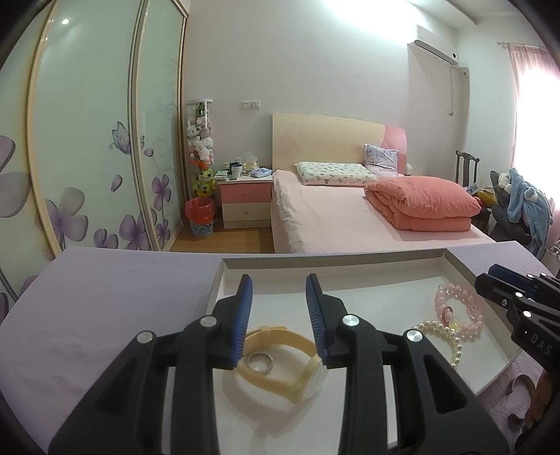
Tell me the distance from the viewpoint to the surface at x=160, y=196.
145 centimetres

What's the distance from my viewpoint to the surface at x=156, y=309?
20 centimetres

Which is closer to the camera if you compare the surface at x=231, y=114 and the surface at x=172, y=265?
The surface at x=172, y=265

Can you measure the surface at x=156, y=309 to the surface at x=376, y=216?
123 centimetres

